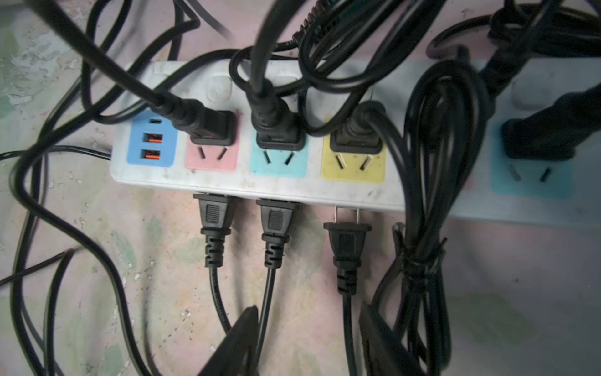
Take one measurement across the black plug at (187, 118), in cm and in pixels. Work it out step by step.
Physical size ≈ 4.2 cm
Opposite edges: (153, 107), (235, 135)
Size in the image = √((235 − 153)² + (135 − 107)²) = 87 px
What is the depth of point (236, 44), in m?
0.174
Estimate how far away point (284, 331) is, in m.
0.145
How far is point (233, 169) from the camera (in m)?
0.128
